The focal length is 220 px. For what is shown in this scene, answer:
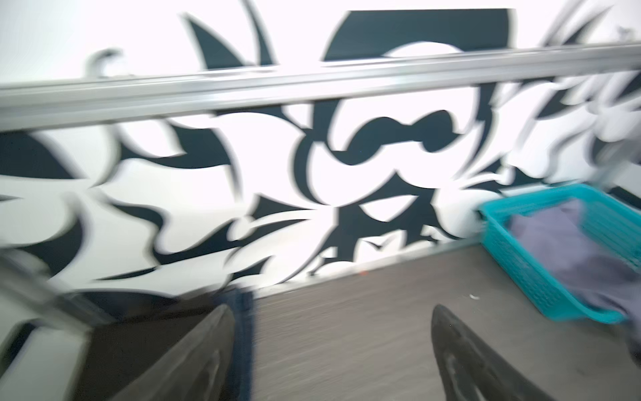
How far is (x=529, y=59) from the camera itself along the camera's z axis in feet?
1.086

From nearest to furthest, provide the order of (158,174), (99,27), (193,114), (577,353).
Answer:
1. (99,27)
2. (193,114)
3. (158,174)
4. (577,353)

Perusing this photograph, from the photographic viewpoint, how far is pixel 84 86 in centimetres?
20.5

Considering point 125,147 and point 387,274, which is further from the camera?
point 387,274

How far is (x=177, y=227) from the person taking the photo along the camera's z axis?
1.166 ft

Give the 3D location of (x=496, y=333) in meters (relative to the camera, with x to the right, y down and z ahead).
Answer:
(0.333, 0.255, 0.437)

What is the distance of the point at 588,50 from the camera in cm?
34.7

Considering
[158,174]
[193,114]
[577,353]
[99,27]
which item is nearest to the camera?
[99,27]

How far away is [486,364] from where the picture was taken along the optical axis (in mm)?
63

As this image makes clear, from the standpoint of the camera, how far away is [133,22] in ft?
0.657

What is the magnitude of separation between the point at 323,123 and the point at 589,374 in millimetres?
610

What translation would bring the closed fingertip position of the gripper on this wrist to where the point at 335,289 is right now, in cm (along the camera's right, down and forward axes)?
(2.2, 15.2, 40.9)

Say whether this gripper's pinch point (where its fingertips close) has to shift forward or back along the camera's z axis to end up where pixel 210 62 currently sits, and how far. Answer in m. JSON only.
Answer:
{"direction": "forward", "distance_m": 0.139}

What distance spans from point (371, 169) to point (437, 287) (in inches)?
12.31

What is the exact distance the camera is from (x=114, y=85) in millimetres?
211

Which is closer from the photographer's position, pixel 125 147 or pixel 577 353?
pixel 125 147

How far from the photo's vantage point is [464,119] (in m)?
0.395

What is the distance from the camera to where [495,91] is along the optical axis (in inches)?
14.83

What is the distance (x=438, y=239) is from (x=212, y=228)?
1.776 feet

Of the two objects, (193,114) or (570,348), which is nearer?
(193,114)

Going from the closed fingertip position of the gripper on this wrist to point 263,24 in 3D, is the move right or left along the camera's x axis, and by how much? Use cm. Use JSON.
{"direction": "left", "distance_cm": 6.3}

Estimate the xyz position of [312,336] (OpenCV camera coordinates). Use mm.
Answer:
(-26, 259, 435)

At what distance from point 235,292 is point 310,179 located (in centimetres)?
29.0

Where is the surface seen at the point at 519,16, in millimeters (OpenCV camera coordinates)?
(266, -228, 307)

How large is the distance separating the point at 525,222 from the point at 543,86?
33.0 centimetres

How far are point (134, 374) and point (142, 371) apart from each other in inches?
0.46

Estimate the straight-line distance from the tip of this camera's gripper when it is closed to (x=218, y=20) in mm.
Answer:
261
